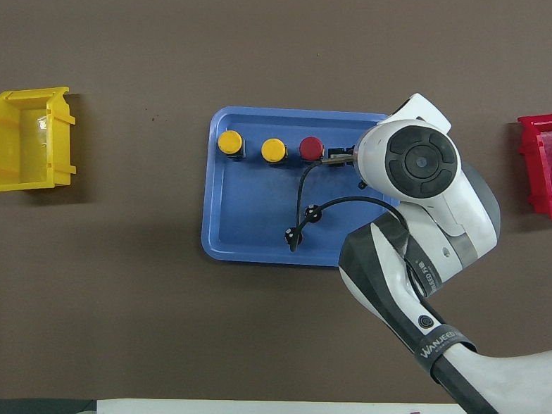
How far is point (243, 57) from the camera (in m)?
0.88
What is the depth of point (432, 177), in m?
0.45
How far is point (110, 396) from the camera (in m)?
0.81
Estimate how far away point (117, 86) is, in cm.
87.4
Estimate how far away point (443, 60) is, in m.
0.88
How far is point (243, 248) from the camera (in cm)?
83.3
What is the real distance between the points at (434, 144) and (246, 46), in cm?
52.6
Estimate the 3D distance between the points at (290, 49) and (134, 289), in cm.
50.7
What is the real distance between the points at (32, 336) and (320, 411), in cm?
50.3
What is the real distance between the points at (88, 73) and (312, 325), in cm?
60.1
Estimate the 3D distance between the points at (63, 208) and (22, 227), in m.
0.08
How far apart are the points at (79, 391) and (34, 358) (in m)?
0.10
